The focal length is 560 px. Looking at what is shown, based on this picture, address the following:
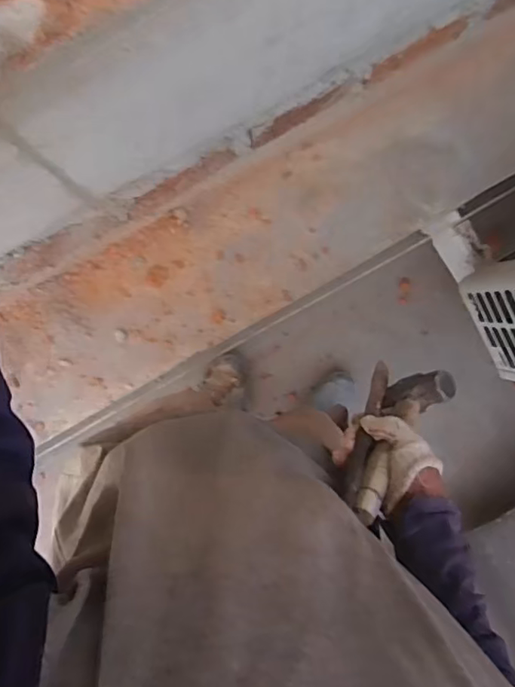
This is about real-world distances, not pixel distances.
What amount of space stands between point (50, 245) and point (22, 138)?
1.454 ft

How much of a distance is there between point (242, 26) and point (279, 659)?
547 mm

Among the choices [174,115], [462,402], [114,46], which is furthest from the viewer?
[462,402]

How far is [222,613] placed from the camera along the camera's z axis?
0.258 meters

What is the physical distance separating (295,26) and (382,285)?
892 mm

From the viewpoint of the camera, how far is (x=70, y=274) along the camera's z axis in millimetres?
1094

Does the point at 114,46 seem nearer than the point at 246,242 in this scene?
Yes

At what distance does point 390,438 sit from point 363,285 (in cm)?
88.6

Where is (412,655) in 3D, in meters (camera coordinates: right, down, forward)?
(0.078, 0.157, 0.266)

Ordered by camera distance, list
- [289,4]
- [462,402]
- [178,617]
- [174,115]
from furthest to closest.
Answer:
[462,402] → [174,115] → [289,4] → [178,617]

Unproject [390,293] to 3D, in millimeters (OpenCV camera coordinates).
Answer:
(347, -128, 1444)

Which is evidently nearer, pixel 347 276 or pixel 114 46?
pixel 114 46

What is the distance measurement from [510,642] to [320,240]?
0.914 metres

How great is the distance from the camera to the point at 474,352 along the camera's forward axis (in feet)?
4.608

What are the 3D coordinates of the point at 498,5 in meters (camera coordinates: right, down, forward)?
(0.428, -0.596, 1.015)

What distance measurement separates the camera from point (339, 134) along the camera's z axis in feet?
3.614

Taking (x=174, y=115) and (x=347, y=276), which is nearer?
(x=174, y=115)

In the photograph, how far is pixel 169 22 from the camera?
0.483 m

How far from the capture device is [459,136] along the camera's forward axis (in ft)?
3.606

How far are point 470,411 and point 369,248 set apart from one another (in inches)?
23.01

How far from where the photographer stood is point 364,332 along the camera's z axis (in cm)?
146.0

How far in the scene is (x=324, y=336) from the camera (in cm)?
146.2

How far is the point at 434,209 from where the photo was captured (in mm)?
1130
